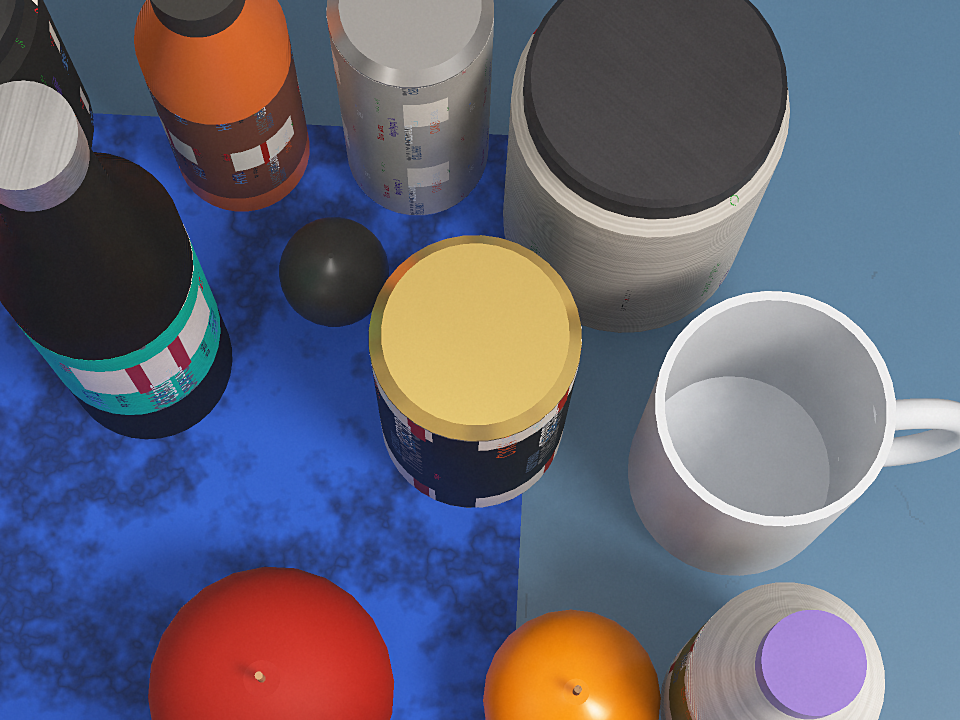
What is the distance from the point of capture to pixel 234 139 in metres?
0.686

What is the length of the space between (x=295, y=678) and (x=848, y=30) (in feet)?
1.099

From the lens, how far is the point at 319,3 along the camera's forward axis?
2.565 feet

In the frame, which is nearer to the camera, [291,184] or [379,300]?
[379,300]

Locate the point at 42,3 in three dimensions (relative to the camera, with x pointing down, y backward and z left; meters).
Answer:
(-0.118, -0.671, 0.145)

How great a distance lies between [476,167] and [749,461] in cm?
14.6

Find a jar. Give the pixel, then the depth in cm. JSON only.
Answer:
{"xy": [643, 150], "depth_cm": 61.8}

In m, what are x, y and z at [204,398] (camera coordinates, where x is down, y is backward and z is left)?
(0.014, -0.719, 0.098)

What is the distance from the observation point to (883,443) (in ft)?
2.079

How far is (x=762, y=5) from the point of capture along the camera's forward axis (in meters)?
0.784

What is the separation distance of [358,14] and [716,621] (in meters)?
0.219

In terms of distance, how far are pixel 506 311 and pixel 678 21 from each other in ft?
0.345

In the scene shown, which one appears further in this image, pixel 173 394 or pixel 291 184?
pixel 291 184

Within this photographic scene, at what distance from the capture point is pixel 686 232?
632 millimetres

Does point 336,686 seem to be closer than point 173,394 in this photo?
Yes

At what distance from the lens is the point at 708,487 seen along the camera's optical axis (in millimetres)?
732

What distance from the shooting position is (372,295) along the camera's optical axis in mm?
722

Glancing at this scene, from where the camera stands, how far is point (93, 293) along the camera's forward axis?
58.5cm
